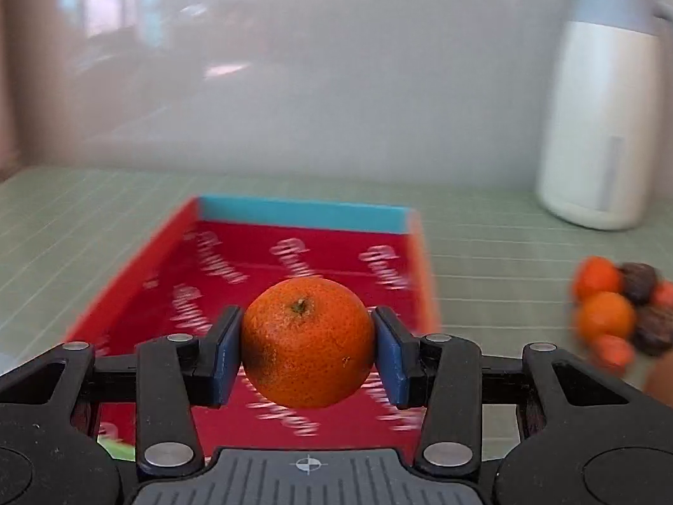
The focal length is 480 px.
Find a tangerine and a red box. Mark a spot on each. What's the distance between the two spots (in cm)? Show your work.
Tangerine: at (307, 333), depth ≈ 11.5 cm
Red box: at (222, 250), depth ≈ 37.3 cm
Gap in the image plane ≈ 6.8 cm
Depth gap = 37.3 - 11.5 = 25.8 cm
Total distance = √(gap in the image plane² + depth gap²) = √(6.8² + 25.8²) = 26.7 cm
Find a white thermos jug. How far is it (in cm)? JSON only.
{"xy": [603, 120], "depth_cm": 40.0}
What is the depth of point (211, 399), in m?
0.095
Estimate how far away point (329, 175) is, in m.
0.595
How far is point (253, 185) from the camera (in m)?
0.546
